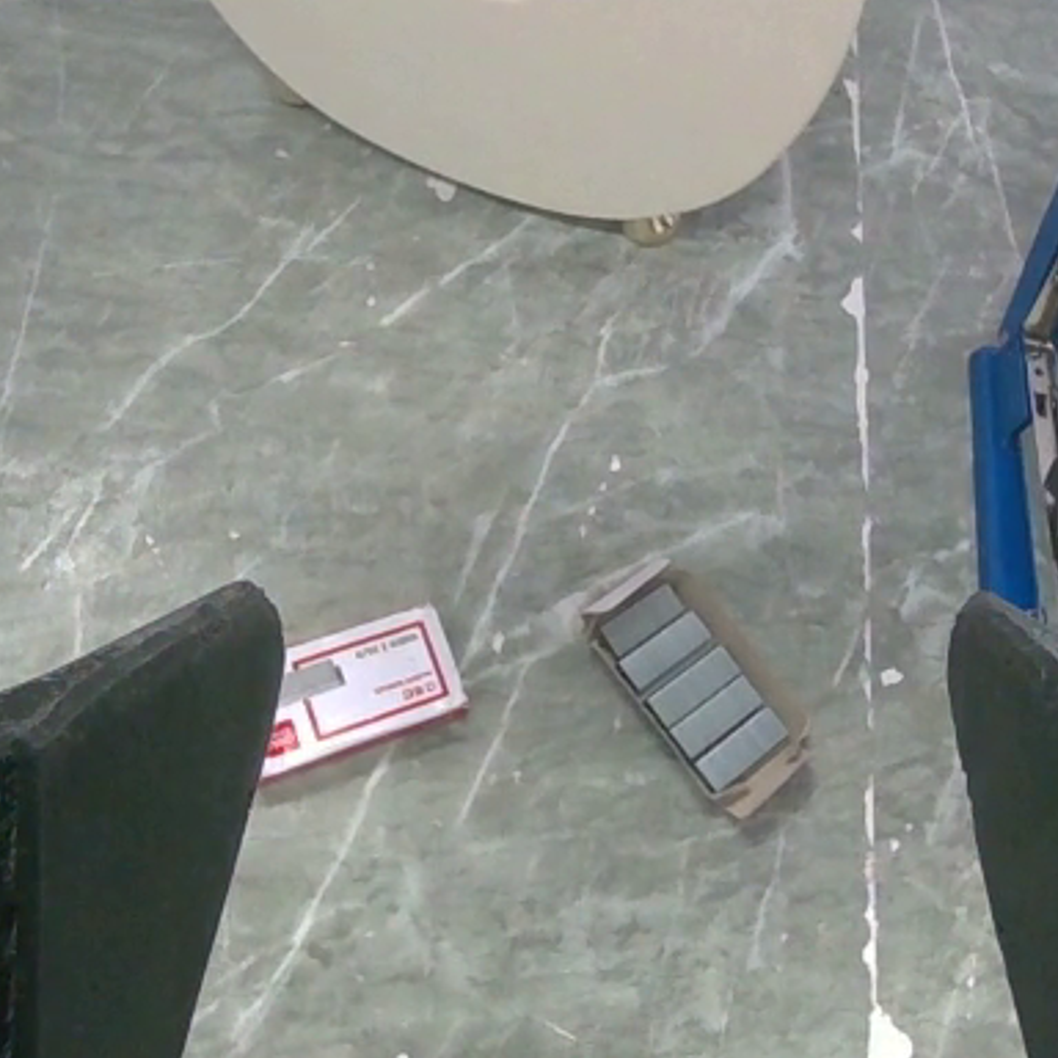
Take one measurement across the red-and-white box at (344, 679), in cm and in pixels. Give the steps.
Real size ~ 3.5 cm
Edges: (330, 637), (366, 741)
Apparent size = sqrt((366 - 330)**2 + (741 - 637)**2) = 110 px
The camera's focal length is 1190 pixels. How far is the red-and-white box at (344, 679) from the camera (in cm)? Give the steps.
Distance from the camera = focal length * real size / apparent size = 1190 * 3.5 / 110 = 37.9 cm
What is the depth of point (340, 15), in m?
0.403
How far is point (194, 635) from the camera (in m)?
0.122
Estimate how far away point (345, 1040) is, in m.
0.347
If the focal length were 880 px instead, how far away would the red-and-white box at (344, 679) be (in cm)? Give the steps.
Distance from the camera = focal length * real size / apparent size = 880 * 3.5 / 110 = 28.0 cm
